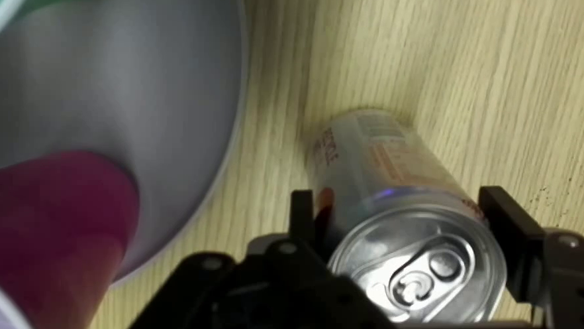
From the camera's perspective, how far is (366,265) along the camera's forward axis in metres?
0.14

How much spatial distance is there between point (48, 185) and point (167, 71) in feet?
0.23

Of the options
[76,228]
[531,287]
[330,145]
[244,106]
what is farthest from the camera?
[244,106]

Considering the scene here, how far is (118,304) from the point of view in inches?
10.44

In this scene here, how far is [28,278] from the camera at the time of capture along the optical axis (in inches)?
5.15

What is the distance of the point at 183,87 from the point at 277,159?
0.06 m

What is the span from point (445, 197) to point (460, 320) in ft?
0.12

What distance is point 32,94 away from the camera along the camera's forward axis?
222mm

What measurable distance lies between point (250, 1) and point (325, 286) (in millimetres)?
149

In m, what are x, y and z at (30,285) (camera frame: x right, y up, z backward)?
(-0.068, -0.032, -0.130)

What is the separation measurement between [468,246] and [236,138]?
12.5cm

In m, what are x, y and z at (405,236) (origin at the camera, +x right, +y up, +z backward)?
(0.033, -0.021, -0.138)

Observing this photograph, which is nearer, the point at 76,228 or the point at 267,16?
the point at 76,228

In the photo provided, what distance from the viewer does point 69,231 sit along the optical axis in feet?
0.53

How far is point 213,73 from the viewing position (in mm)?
218

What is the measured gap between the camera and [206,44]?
0.21 metres

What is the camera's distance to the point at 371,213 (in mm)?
138

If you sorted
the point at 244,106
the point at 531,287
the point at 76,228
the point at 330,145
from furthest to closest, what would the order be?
the point at 244,106
the point at 330,145
the point at 76,228
the point at 531,287

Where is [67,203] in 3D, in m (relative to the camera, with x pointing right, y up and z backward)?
(-0.079, -0.014, -0.174)

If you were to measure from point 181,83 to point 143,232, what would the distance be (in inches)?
3.05

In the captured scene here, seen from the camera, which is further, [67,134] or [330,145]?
[67,134]

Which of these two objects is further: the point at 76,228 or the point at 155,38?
the point at 155,38

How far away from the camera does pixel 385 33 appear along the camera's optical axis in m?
0.22
